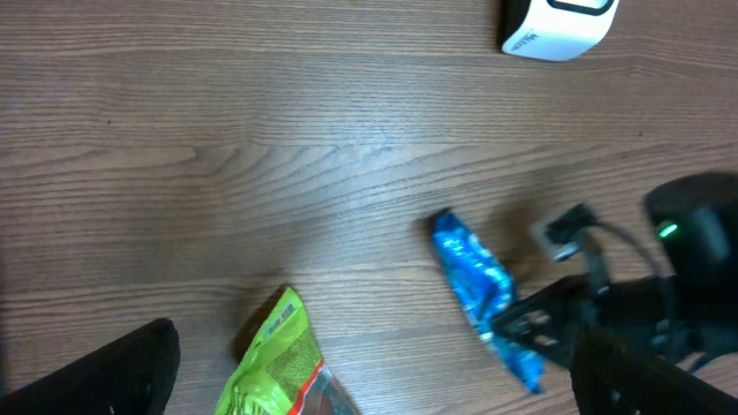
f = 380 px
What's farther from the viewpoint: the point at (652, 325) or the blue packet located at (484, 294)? The blue packet located at (484, 294) sits farther back.
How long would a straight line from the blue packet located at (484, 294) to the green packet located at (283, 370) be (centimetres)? Estimated: 20.2 centimetres.
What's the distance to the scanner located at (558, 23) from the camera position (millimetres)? I'd say 343 millimetres.
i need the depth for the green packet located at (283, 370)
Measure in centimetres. 31.3 centimetres from the camera.
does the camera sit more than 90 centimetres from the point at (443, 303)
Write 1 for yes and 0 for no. 0
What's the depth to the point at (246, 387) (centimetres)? It's roughly 29.3 centimetres from the lens.
